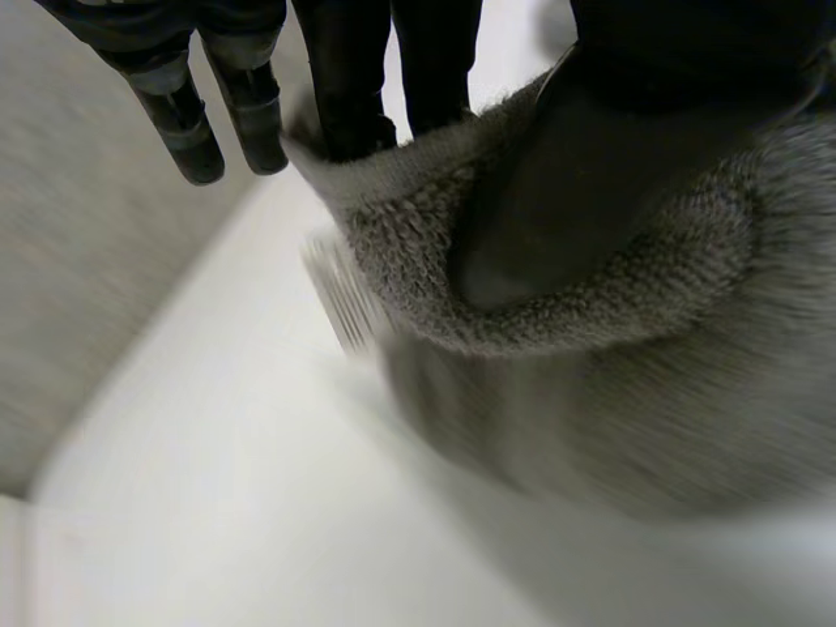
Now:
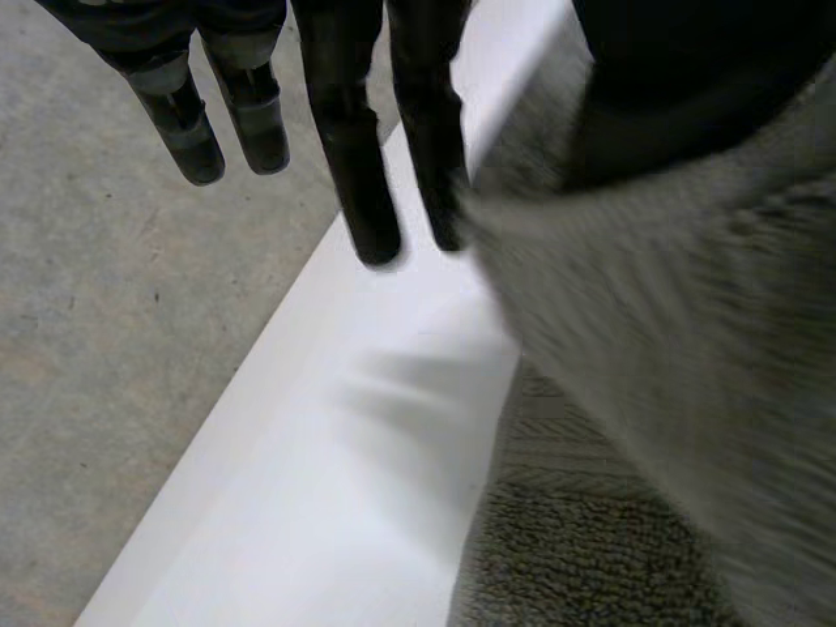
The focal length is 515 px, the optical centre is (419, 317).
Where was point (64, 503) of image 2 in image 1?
[62, 353]
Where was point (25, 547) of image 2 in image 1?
[34, 380]
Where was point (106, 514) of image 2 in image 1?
[93, 364]
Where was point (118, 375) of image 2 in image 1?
[103, 262]
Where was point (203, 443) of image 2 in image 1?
[169, 320]
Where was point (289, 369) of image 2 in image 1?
[238, 275]
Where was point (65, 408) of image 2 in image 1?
[63, 283]
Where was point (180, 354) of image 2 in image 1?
[153, 250]
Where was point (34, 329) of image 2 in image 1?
[38, 220]
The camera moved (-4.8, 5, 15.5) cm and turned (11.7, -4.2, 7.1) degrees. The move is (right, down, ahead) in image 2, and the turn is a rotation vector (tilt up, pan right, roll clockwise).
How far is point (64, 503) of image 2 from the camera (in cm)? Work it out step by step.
Same point in image 1: (62, 353)
Lens distortion: small
Corrected for the turn = (62, 353) rotated by (-11.7, 4.2, -7.1) degrees = (115, 499)
Shift in x = 115 - 64 = 51 px
Pixels from centre = 115 - 419 = -304 px
Depth = (focal length · move right - pixels from centre · move ahead) / shift = (515 · (-4.8) - (-304) · 15.5) / 51 = (-2472 - (-4712)) / 51 = 2240 / 51 = 43.9 cm
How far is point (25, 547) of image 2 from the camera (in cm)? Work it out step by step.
Same point in image 1: (34, 380)
Lens distortion: small
Corrected for the turn = (34, 380) rotated by (-11.7, 4.2, -7.1) degrees = (88, 531)
Shift in x = 88 - 25 = 63 px
Pixels from centre = 88 - 419 = -331 px
Depth = (focal length · move right - pixels from centre · move ahead) / shift = (515 · (-4.8) - (-331) · 15.5) / 63 = (-2472 - (-5130.5)) / 63 = 2658.5 / 63 = 42.2 cm
